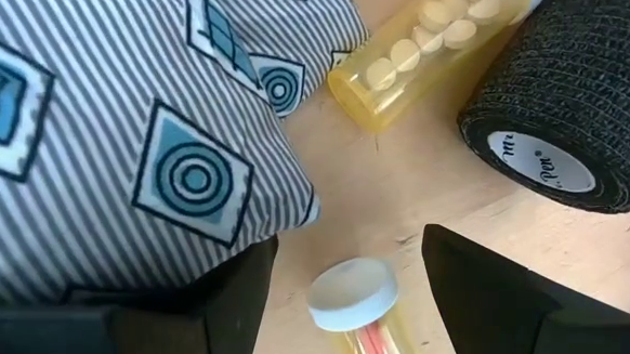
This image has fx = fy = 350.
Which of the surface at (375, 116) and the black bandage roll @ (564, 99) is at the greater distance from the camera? The surface at (375, 116).
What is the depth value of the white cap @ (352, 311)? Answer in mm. Roughly 106 millimeters.
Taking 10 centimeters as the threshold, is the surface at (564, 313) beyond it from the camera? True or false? False.
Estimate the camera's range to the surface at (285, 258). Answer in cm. Roughly 11.6 centimeters.
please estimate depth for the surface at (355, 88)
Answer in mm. Roughly 107 millimeters.
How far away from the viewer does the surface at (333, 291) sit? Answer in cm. Roughly 11.2 centimeters.
